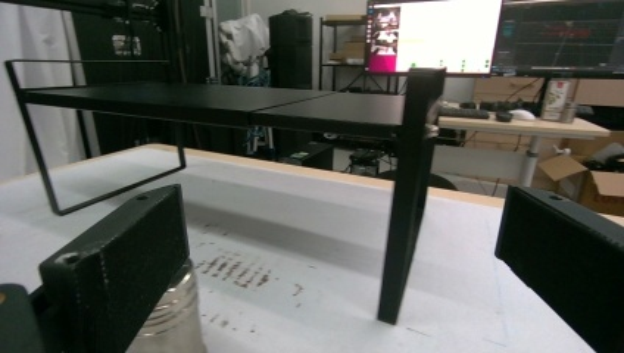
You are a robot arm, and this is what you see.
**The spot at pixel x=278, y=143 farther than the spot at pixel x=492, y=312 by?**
7.7 feet.

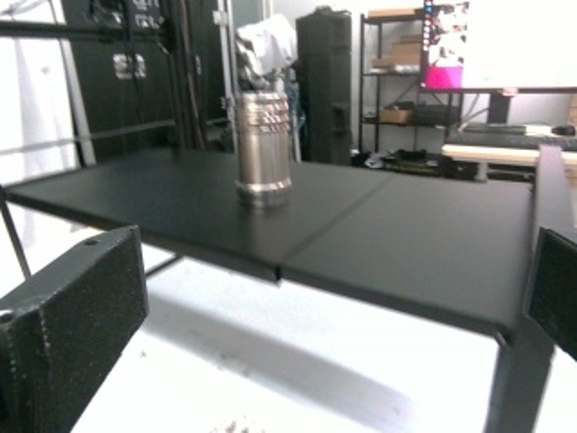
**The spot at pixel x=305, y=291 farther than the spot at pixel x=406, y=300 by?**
0.9 feet.

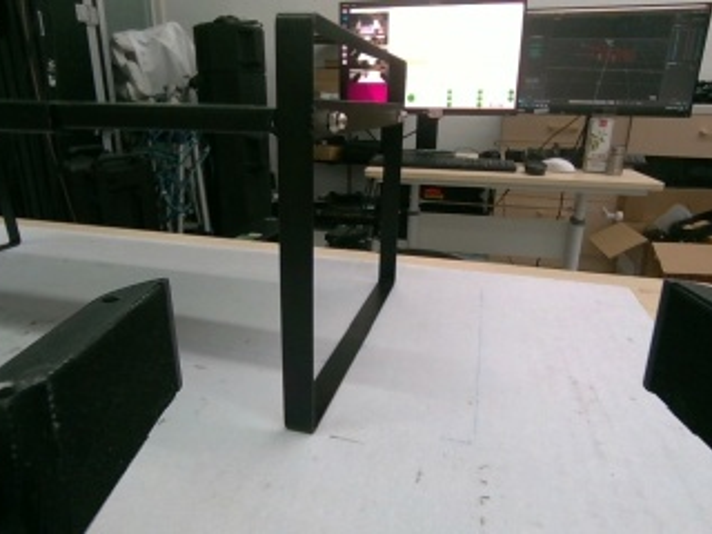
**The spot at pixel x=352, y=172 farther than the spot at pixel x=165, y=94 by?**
3.0 feet.

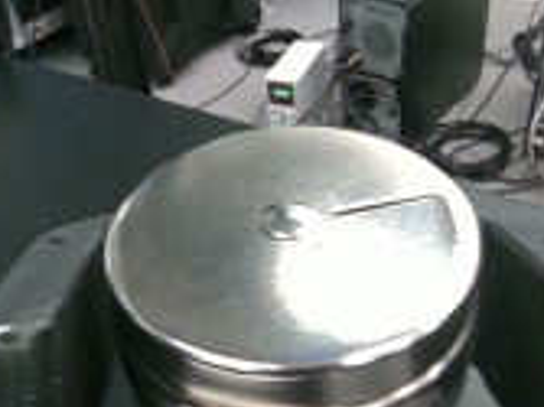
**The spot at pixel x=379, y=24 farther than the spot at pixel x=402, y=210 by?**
4.5 feet.

